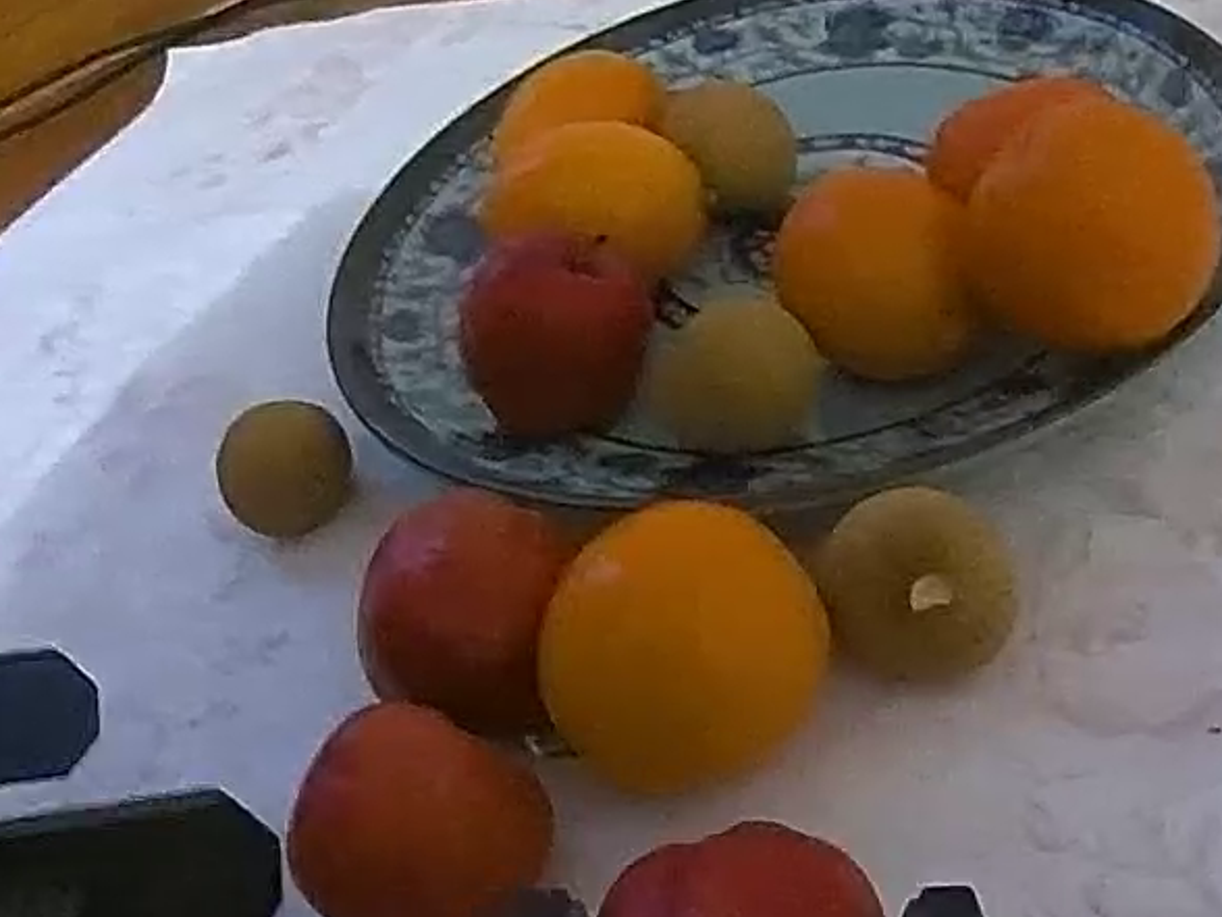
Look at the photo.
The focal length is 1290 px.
Would the plate at (871, 50) be cut away before the middle if you cropped the photo bit by bit from its right side?
(A) yes
(B) no
(A) yes
To drag a selection box from the center of the orange at (686, 641) to the center of the red apple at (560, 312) in top-origin pixel coordinates, would the y displacement be positive or negative?
(A) positive
(B) negative
(B) negative
